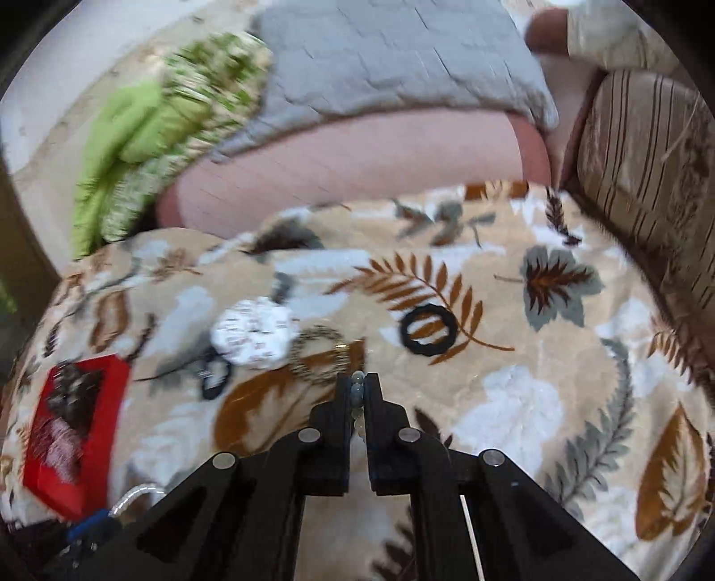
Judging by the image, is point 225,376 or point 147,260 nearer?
point 225,376

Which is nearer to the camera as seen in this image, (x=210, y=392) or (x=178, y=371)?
(x=210, y=392)

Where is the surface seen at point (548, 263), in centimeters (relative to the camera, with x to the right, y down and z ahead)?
(25.2, -6.0, 28.4)

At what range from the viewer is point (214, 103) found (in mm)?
319

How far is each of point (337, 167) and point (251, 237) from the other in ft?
0.590

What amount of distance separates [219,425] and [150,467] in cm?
10.0

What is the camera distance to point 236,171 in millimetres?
392

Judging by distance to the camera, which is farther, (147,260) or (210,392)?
(147,260)

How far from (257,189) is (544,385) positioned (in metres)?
0.472

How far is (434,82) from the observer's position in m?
0.325

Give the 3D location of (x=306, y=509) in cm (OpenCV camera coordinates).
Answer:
(-3.4, 15.1, 16.5)

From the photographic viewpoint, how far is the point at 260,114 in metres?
0.351

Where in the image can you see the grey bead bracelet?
[356, 393]

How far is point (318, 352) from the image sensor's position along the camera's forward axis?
26.1 centimetres

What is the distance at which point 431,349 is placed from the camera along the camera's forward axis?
24.4cm

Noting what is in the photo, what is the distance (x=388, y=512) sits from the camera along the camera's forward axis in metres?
0.156

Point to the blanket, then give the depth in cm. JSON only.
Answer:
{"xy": [514, 402], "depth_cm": 19.1}

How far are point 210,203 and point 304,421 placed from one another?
0.399 meters

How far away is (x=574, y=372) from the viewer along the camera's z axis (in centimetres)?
18.8
